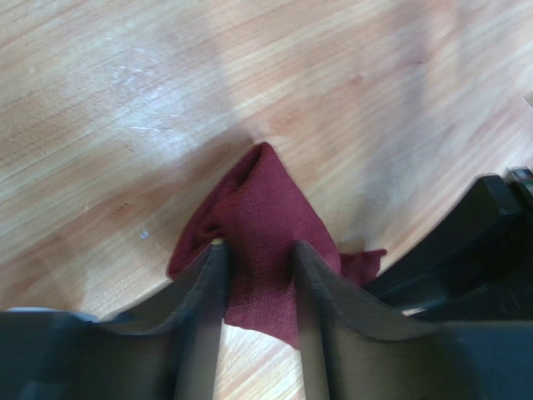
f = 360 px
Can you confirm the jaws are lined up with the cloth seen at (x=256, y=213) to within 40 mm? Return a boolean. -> true
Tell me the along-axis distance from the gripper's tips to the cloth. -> 7 mm
